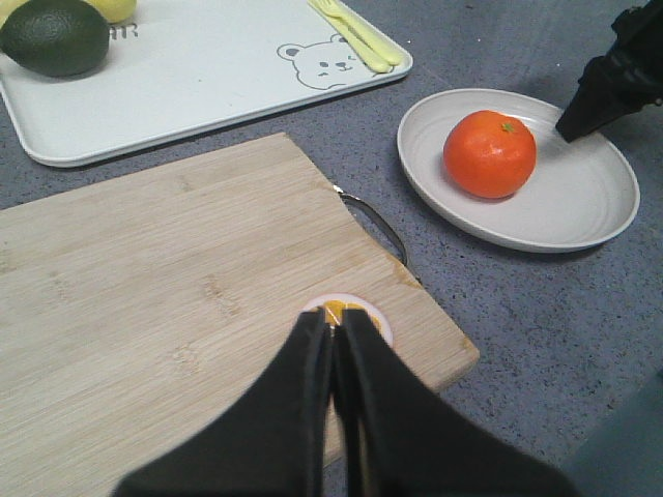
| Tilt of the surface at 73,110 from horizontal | 0 degrees |
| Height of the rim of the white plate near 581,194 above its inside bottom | 2.6 cm |
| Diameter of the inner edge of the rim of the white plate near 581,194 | 19.1 cm |
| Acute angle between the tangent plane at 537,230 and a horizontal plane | 2 degrees |
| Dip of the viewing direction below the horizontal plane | 49 degrees |
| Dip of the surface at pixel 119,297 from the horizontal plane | 0 degrees |
